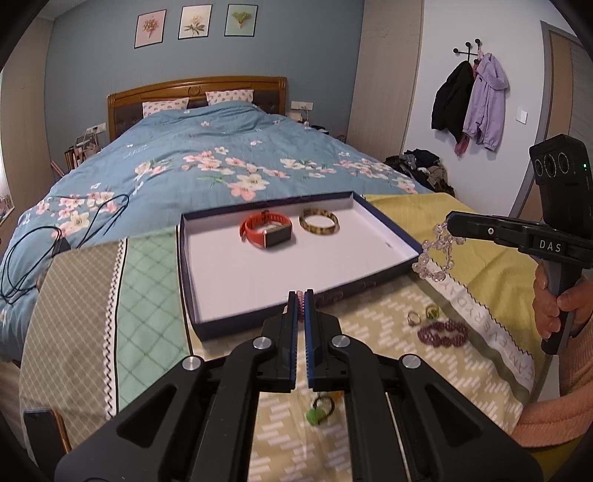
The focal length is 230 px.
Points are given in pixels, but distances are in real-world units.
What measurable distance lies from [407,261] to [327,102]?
256.9 centimetres

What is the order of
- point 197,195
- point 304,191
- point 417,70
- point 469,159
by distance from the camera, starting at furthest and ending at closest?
point 417,70
point 469,159
point 304,191
point 197,195

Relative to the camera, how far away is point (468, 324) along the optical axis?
0.22 metres

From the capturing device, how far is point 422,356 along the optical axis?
186mm

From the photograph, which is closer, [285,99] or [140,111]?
[140,111]

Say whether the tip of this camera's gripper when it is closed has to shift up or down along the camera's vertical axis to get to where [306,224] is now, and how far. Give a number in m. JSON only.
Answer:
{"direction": "up", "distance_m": 0.056}

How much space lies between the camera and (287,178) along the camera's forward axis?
69.9 cm

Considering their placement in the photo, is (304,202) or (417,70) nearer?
(304,202)

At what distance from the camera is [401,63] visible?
1535 mm

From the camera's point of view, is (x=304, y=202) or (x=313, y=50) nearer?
(x=304, y=202)

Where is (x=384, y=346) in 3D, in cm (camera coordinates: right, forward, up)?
(8.5, 19.7, -10.7)

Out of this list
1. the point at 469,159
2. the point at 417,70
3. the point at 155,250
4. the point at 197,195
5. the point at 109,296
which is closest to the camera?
the point at 109,296

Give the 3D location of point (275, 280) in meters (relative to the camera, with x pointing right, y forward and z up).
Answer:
(-0.027, 0.257, -0.048)

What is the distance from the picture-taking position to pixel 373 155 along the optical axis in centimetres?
228.1

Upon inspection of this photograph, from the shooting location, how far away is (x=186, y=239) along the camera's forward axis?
28.7 centimetres

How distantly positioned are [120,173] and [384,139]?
2249 mm

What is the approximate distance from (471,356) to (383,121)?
7.778 feet

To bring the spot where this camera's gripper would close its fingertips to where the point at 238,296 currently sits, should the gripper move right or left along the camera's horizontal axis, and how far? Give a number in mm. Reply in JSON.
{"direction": "left", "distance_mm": 64}

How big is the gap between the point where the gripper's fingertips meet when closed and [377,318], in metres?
0.14

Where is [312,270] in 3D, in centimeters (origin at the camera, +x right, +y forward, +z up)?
(1.7, 27.6, -3.8)

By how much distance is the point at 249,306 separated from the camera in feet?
0.73

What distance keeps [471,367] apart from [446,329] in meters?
0.06

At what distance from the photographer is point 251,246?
0.979 feet

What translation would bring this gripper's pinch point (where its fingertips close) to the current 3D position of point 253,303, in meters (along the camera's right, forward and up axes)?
(-0.047, 0.098, -0.032)

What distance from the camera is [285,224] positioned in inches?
13.15

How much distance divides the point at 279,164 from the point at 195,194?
0.46 meters

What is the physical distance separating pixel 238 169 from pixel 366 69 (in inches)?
91.88
